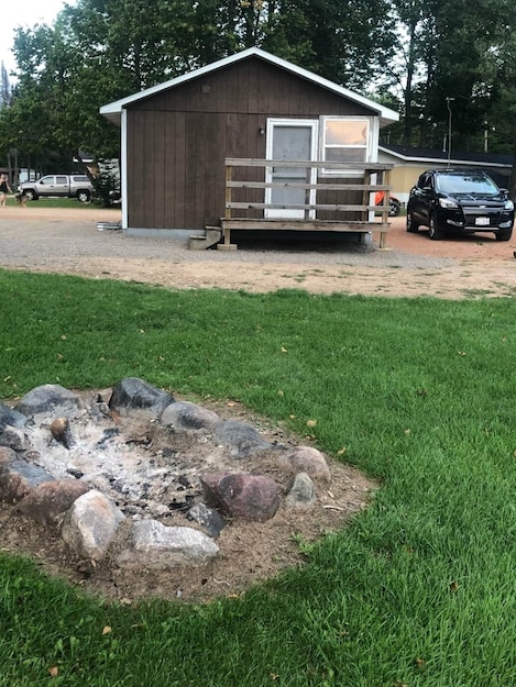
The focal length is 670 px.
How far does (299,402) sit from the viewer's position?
403cm

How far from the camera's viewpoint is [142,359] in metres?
4.81

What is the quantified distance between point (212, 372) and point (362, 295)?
381 cm

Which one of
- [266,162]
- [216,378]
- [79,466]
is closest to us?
[79,466]

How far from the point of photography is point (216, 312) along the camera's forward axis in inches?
254

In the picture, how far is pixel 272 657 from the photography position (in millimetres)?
1963

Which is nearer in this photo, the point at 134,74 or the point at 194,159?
the point at 194,159

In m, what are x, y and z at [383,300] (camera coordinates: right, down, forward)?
(1.41, -0.49, 7.65)

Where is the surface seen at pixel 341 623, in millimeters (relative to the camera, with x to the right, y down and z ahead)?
(254, 853, 2112)

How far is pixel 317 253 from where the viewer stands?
12650 mm

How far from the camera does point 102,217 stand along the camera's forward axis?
74.6 ft

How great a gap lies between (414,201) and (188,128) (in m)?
6.67

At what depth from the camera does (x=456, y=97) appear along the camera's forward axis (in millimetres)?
44426

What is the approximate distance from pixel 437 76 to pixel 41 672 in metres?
47.0

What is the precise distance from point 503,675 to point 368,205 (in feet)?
40.4

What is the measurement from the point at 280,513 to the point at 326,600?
0.57 meters

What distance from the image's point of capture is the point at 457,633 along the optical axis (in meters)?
2.09

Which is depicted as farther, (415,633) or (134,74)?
(134,74)

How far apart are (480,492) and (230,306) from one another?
4.15 meters

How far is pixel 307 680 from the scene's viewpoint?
1.89m

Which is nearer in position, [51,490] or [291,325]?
[51,490]

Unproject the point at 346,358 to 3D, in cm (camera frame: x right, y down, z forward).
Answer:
(65, 11, 504)

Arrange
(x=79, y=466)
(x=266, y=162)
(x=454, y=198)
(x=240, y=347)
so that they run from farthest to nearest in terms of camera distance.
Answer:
(x=454, y=198) > (x=266, y=162) > (x=240, y=347) > (x=79, y=466)
